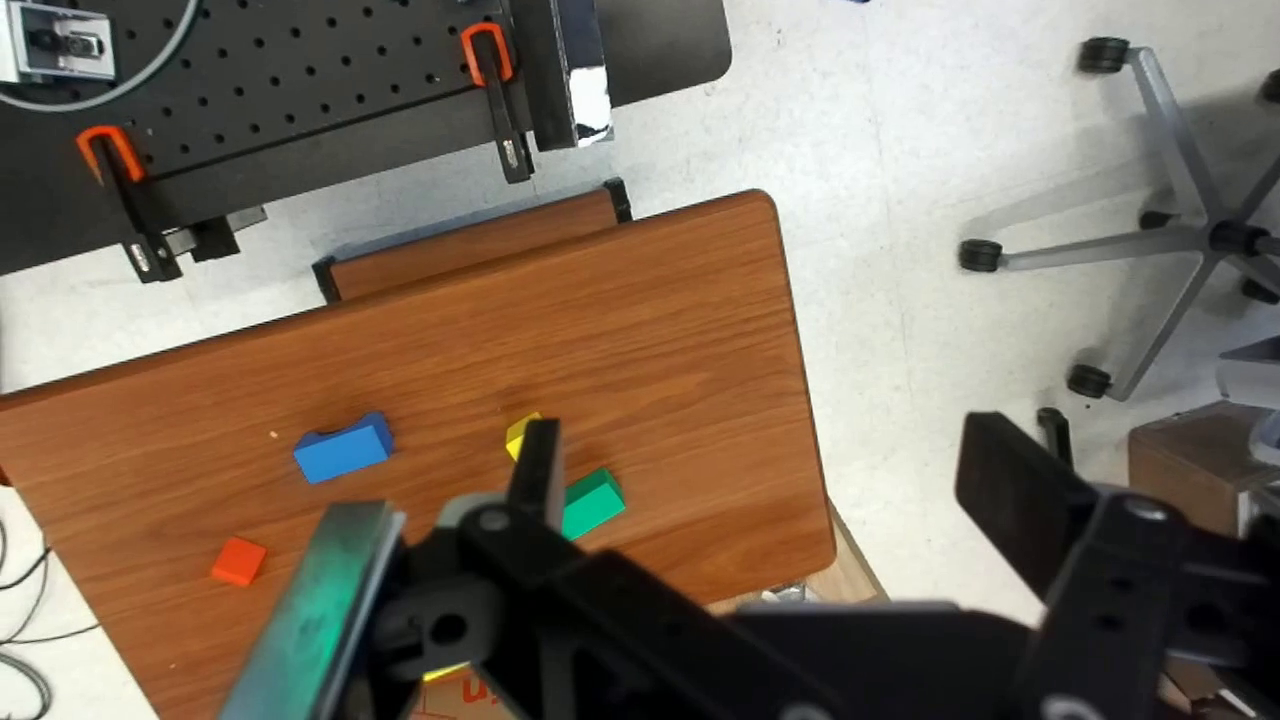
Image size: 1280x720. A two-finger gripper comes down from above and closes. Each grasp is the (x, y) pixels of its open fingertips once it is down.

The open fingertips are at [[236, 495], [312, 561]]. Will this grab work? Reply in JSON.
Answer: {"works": false, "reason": "misses"}

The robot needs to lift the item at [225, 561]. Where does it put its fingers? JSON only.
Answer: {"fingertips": [[208, 547], [271, 576]]}

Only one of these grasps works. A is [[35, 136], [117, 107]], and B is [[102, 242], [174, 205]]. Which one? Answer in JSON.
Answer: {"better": "B", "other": "misses"}

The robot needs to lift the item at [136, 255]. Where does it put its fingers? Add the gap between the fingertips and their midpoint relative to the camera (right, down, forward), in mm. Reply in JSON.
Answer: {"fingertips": [[108, 222], [157, 203]], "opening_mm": 37, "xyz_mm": [-356, -105, 516]}

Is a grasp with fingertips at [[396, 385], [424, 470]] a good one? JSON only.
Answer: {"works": false, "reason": "slips"}

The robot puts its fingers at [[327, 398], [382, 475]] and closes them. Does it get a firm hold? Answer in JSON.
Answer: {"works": true}

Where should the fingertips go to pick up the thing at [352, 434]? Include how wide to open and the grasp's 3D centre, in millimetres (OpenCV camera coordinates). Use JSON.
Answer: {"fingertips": [[330, 404], [371, 473]], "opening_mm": 63, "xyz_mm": [-216, 58, 547]}

